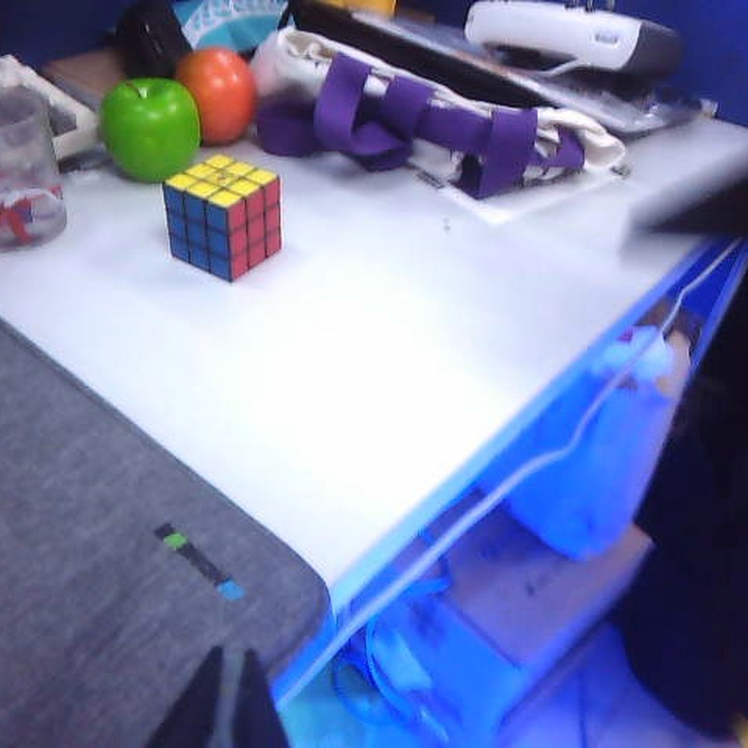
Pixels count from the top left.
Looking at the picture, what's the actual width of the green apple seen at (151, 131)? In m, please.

Approx. 0.076 m

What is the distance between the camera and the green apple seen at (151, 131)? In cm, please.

Approx. 55.3 cm

